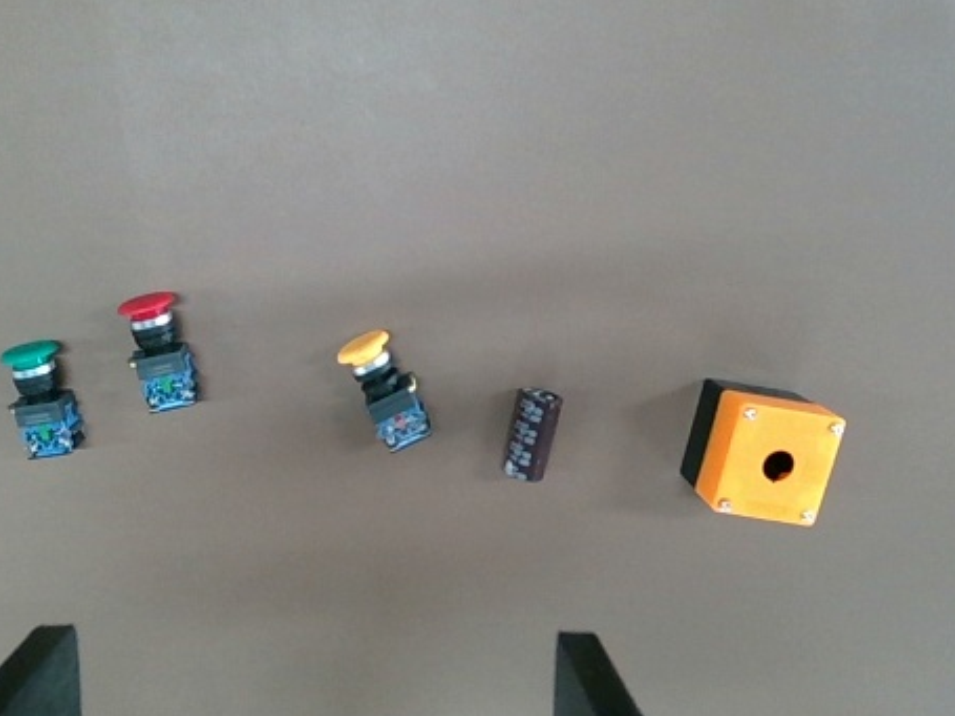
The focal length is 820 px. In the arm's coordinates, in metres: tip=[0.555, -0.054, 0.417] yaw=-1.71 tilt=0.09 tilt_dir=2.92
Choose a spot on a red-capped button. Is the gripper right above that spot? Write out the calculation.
Red-capped button: at (147, 305)
Spot straight below the gripper: (361, 316)
Gap right in the image: about -0.142 m
Gap up in the image: about 0.013 m
Image right, in the arm's axes = (cos(yaw), sin(yaw)) = (cos(-1.71), sin(-1.71)) = (-0.139, -0.990)
Image up, in the arm's axes = (-sin(yaw), cos(yaw)) = (0.990, -0.139)
Move = gap right * image right + gap up * image up = -0.142 * (-0.139, -0.990) + 0.013 * (0.990, -0.139) = (0.033, 0.139) m
New position = tip + move = (0.555, -0.054) + (0.033, 0.139) = (0.588, 0.085) m
Distance to move = sqrt(0.033^2 + 0.139^2) = 0.143 m
Lined up (within 0.02 m)? 0.143 >= 0.02, so no
